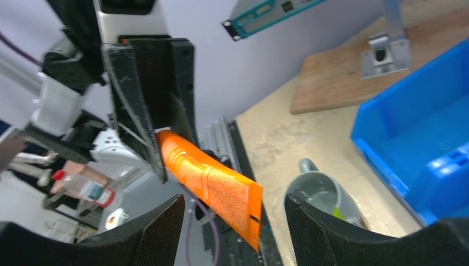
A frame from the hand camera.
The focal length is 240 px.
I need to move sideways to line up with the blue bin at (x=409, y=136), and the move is 12.4 inches to the right.
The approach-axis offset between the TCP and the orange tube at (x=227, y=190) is 0.2 inches.
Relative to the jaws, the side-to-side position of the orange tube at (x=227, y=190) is 0.2 inches to the left.
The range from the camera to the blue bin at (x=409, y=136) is 16.9 inches.
